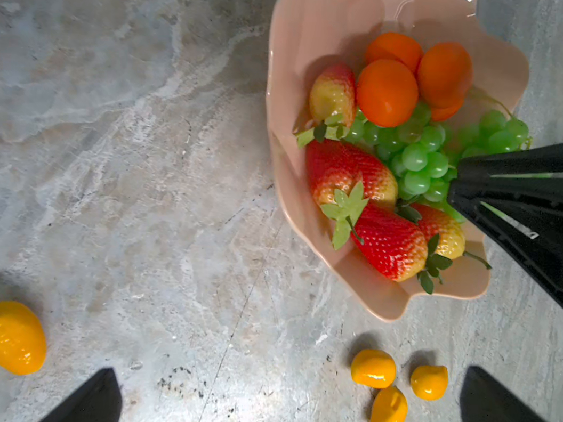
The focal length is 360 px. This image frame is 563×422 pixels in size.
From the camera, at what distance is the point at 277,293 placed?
26.7 centimetres

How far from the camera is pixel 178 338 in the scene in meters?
0.24

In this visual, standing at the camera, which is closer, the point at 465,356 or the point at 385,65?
the point at 385,65

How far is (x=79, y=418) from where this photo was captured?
0.267ft

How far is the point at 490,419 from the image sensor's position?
0.08 metres

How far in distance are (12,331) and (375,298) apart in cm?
19.3

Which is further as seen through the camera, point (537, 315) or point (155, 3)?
point (537, 315)

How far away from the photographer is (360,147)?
27.0 cm

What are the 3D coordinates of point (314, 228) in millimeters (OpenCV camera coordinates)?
(21, 10, 224)

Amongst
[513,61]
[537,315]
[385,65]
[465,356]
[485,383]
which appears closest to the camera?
[485,383]

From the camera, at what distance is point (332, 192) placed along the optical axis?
224 millimetres

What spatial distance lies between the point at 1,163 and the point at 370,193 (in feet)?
0.72

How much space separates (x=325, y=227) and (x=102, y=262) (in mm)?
135

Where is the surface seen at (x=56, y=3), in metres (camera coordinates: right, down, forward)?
(-0.126, -0.109, 0.196)

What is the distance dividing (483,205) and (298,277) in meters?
0.14

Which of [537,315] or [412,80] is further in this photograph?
[537,315]

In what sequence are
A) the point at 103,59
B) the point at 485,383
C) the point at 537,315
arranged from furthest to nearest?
the point at 537,315 > the point at 103,59 > the point at 485,383

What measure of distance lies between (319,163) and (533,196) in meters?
0.12

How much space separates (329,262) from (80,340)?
0.15 m

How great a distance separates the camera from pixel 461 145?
0.27 metres

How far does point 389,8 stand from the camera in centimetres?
26.5

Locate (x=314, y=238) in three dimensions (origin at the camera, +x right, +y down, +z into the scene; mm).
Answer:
(20, 15, 218)

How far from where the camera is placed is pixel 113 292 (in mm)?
219
